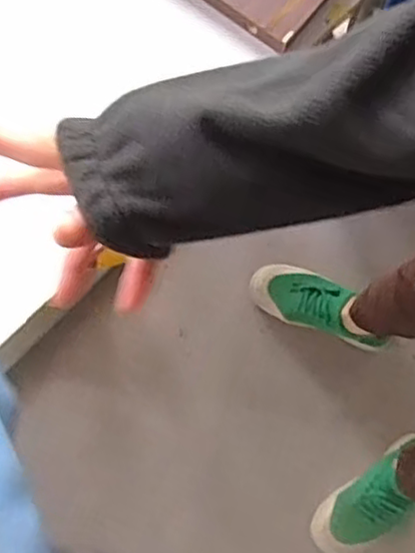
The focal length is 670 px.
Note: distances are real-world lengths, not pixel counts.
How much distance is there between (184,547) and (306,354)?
400mm

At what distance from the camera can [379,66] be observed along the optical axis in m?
0.31

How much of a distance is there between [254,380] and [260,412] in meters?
0.06

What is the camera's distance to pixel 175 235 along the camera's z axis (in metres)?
0.33

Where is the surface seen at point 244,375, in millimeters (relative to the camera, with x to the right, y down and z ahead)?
(63, 178, 1275)

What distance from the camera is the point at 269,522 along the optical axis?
121.1cm

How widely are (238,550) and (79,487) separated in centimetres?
28.5

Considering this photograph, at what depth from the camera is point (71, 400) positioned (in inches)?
46.18

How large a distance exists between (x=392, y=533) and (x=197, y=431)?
0.35 m

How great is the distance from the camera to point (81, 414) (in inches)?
46.23

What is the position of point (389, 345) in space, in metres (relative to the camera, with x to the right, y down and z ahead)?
(0.325, 0.120, 1.283)

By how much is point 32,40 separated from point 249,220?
0.53 meters

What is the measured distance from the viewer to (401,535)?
118.8 cm

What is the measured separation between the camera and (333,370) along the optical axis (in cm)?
129.3

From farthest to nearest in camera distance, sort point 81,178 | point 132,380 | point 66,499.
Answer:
1. point 132,380
2. point 66,499
3. point 81,178

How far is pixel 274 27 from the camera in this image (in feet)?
1.65

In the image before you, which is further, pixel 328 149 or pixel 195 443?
pixel 195 443

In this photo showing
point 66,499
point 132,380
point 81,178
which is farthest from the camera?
point 132,380

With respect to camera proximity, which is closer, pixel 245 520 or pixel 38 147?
pixel 38 147

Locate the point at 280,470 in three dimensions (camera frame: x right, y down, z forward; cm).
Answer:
(12.3, 33.9, 124.8)

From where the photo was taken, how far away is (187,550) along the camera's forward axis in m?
1.16

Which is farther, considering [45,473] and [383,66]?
[45,473]

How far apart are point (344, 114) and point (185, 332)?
97.1cm
